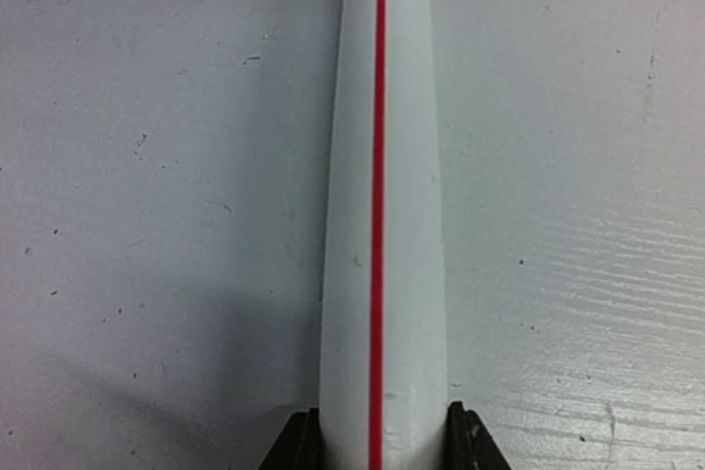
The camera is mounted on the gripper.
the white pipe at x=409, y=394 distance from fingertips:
0.011 m
